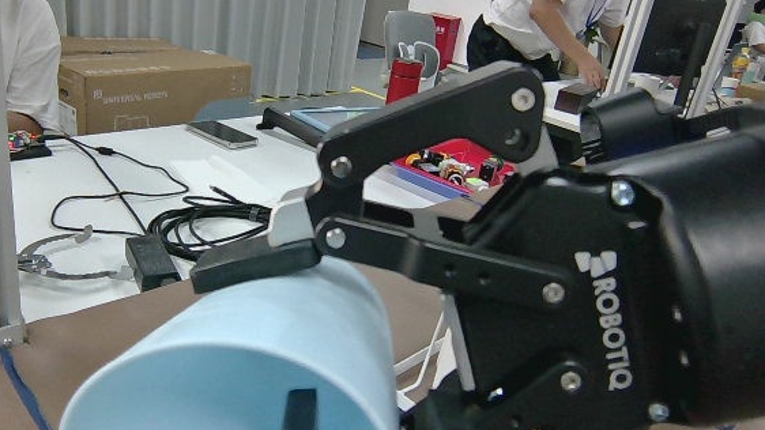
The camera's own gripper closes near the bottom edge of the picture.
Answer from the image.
| the light blue cup side-to-side offset from the jaws | 0.050 m to the left |
| gripper-frame up/down to the light blue cup | 0.003 m up |
| camera range to the light blue cup | 0.165 m |
